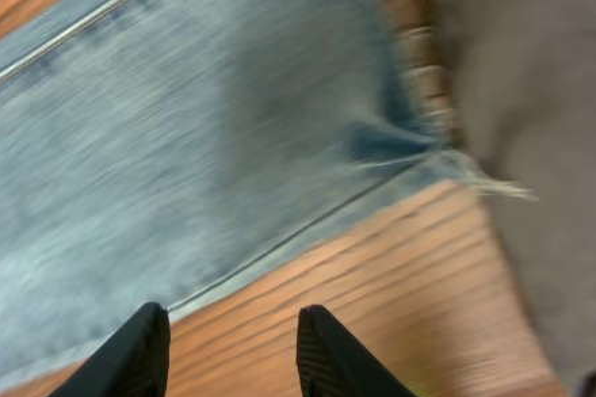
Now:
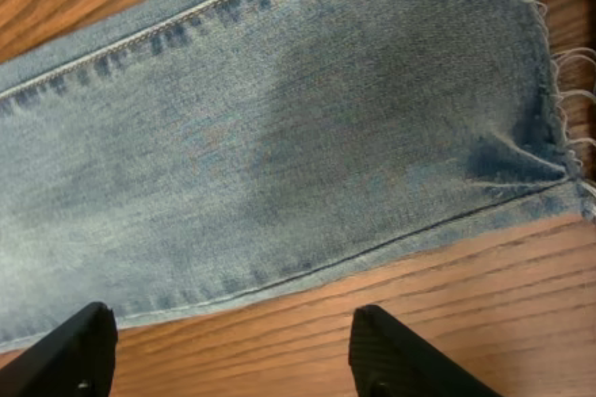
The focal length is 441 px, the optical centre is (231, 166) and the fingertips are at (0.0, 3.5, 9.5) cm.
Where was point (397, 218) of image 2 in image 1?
[296, 211]
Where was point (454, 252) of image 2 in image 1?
[359, 233]
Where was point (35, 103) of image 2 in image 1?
out of view
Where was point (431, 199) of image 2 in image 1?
[323, 188]
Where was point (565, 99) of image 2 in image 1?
[421, 75]
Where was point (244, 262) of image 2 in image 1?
[166, 277]
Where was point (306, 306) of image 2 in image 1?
[238, 309]
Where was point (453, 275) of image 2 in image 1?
[362, 255]
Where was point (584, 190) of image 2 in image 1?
[454, 156]
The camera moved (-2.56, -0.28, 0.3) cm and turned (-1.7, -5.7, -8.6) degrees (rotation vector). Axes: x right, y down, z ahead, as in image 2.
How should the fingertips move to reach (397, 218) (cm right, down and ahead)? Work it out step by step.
In image 1: (296, 211)
Lens distortion: small
Without the rotation = (296, 211) rotated by (1.7, 5.7, 8.6) degrees = (335, 211)
Disparity in x = 335 - 397 = -62 px
Pixels from centre = 335 - 231 = 104 px
Depth = (focal length · move right - pixels from centre · move ahead) / disparity = (441 · (-2.56) - 104 · 0.3) / (-62) = (-1128.96 - 31.2) / (-62) = -1160.16 / (-62) = 18.7 cm
Right of the camera = (x - centre x) · depth / focal length = (397 - 231) · 18.7 / 441 = 7.0 cm
Down from the camera = (y - centre y) · depth / focal length = (218 - 166) · 18.7 / 441 = 2.2 cm
From the fingertips = (right, down, depth) - fingertips = (7.0, 2.2, 18.7) - (0.0, 3.5, 9.5) = (7.0, -1.3, 9.2) cm
Would the fingertips close on that exact spot? no
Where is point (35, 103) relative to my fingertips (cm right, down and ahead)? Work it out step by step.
In image 1: out of view, so can't triangulate
Depth by eye ≈ 21.4 cm
Right of the camera = (x - centre x) · depth / focal length = (35 - 231) · 21.4 / 441 = -9.5 cm
Down from the camera = (y - centre y) · depth / focal length = (103 - 166) · 21.4 / 441 = -3.1 cm
From the fingertips = (right, down, depth) - fingertips = (-9.5, -3.1, 21.4) - (0.0, 3.5, 9.5) = (-9.5, -6.6, 11.9) cm
Would the fingertips close on that exact spot? no
